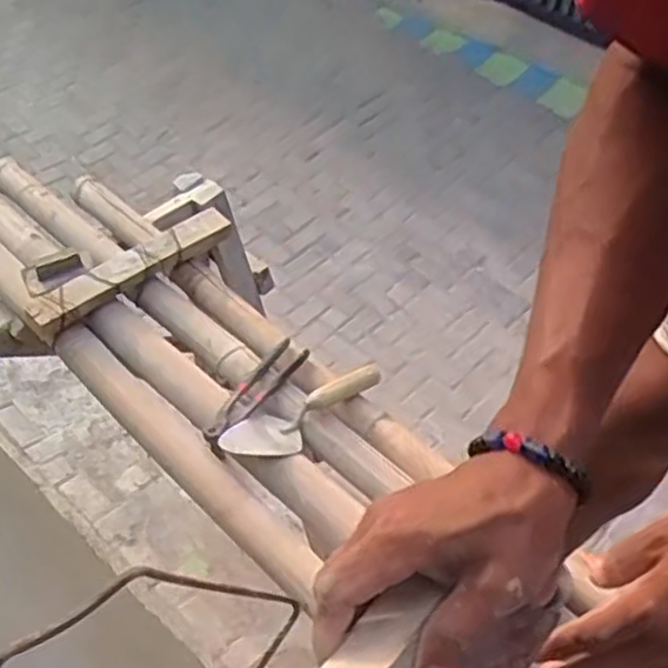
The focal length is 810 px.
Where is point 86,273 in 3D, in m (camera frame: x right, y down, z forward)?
(-0.383, -0.093, 1.230)

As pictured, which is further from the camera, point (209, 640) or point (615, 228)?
point (209, 640)

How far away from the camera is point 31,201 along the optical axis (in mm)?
1384

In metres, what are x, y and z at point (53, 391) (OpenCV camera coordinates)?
(-0.978, 0.199, 2.738)

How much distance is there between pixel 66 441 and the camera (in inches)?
102.64

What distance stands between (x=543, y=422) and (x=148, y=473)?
2.35 meters

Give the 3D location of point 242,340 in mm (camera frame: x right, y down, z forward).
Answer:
(-142, 11, 1247)

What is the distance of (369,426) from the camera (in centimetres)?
113.7

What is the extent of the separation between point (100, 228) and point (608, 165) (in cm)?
110.1

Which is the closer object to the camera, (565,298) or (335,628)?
(335,628)

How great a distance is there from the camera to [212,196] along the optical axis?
4.919ft

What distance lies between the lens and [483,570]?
0.35 meters

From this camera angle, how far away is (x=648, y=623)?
43.8 centimetres

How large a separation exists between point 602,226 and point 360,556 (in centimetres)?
19.7

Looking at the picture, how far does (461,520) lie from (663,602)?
0.15m

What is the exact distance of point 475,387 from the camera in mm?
2911

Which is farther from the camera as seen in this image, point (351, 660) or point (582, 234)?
point (582, 234)

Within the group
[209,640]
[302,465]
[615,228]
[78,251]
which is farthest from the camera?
[209,640]

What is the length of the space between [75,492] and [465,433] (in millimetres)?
1312

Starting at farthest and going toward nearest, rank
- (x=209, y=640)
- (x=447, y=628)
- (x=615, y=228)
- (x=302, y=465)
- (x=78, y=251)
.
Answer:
(x=209, y=640) → (x=78, y=251) → (x=302, y=465) → (x=615, y=228) → (x=447, y=628)

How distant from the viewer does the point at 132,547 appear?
2439 mm

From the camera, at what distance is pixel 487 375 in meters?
2.94

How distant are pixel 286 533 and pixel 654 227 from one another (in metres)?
0.73
